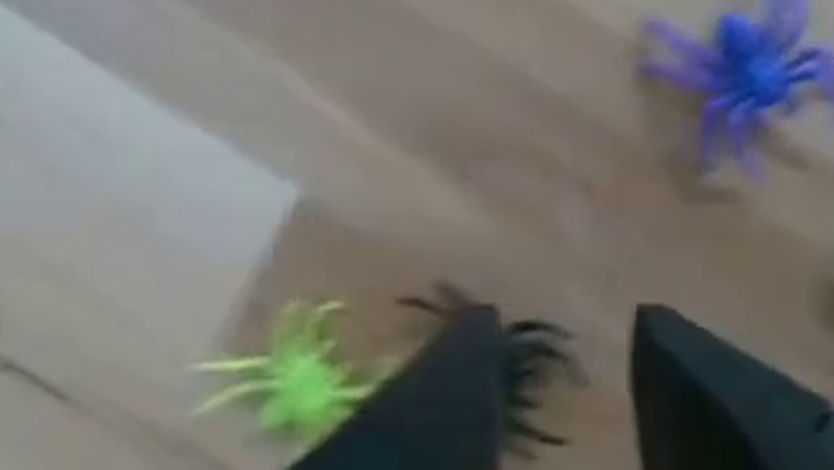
Which horizontal direction in the frame should the gripper slide to line up with the small purple spider trinket at pixel (749, 68)?
1: left
2: right
Answer: 2
Which way, left or right, should the black spider at pixel (536, 336) be dragged across the image to reach the small purple spider trinket at pixel (749, 68)?
1: left
2: right
Answer: 2
is the small purple spider trinket at pixel (749, 68) down or up from the black spider at pixel (536, 336) in the frame
1: up
2: down
Answer: 1
If the gripper were moved 0.02 m forward, would its fingertips stop short of the small purple spider trinket at pixel (749, 68)?
1: No
2: Yes
Answer: 2
